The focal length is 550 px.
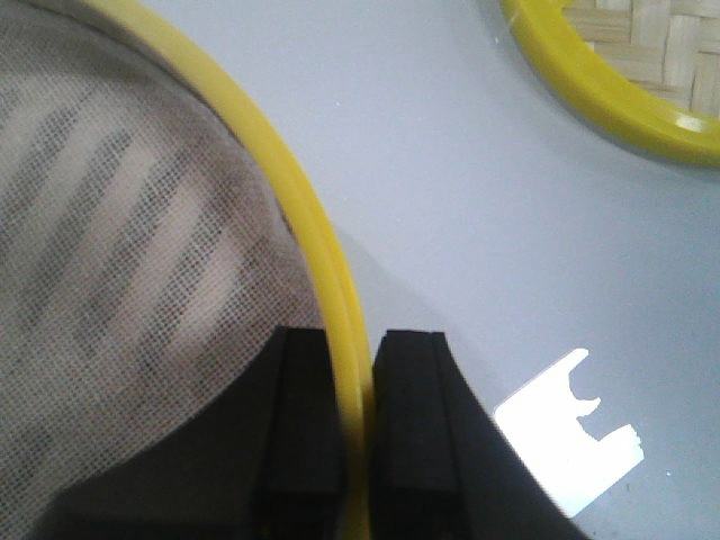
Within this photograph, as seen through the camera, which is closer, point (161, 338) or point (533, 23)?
point (161, 338)

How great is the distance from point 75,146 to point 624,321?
21.9 cm

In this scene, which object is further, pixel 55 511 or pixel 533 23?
pixel 533 23

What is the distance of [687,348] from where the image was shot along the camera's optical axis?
24.0 cm

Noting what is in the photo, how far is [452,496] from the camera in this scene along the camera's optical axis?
0.072 meters

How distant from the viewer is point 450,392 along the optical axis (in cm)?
9.4

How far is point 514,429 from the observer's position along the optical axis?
22.8 cm

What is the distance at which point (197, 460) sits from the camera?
0.071 m

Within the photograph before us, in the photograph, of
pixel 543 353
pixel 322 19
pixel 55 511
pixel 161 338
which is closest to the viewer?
pixel 55 511

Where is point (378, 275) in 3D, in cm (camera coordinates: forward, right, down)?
(23.7, 0.8, 1.3)

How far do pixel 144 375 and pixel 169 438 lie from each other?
0.069 m

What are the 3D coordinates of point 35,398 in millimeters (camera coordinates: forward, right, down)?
(138, -81, 38)

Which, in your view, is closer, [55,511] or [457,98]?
[55,511]

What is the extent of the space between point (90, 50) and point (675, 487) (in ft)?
0.865

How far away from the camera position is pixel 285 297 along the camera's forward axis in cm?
14.0

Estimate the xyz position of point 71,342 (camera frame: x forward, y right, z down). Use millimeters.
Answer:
(140, -73, 25)

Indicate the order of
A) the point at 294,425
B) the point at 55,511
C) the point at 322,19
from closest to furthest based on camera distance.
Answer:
the point at 55,511
the point at 294,425
the point at 322,19

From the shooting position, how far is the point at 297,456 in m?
0.077

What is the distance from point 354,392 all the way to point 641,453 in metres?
0.189

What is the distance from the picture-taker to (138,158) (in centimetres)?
14.4

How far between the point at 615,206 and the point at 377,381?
0.191 m

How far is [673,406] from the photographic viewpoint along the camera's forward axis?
23.5 cm

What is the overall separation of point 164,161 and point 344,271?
0.230 feet
